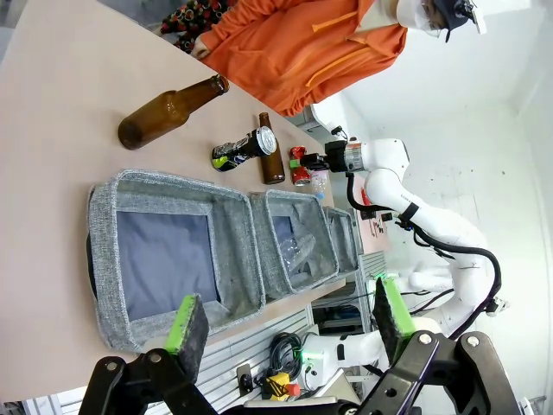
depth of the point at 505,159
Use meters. ~2.779m
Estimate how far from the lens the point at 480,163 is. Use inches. ~115.2in
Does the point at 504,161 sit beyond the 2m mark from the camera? yes
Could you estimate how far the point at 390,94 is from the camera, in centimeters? ~276.6cm
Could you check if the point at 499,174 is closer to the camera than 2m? no
